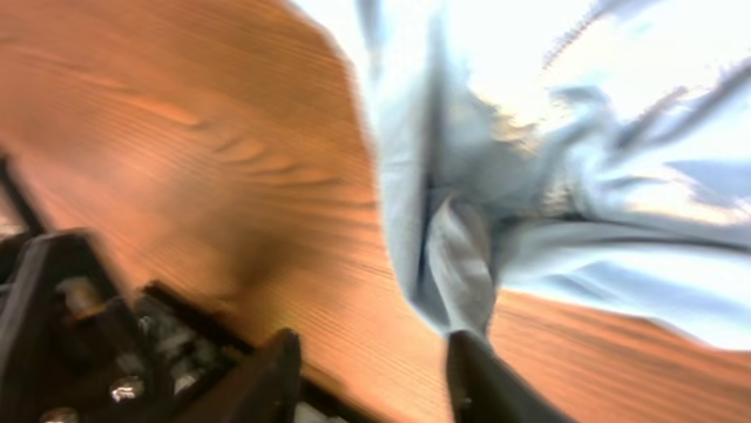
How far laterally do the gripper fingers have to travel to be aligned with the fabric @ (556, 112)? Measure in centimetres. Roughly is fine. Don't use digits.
right by ten centimetres
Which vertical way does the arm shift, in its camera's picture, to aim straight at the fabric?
up
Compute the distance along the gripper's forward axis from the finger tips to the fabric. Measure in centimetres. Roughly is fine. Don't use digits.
fourteen centimetres
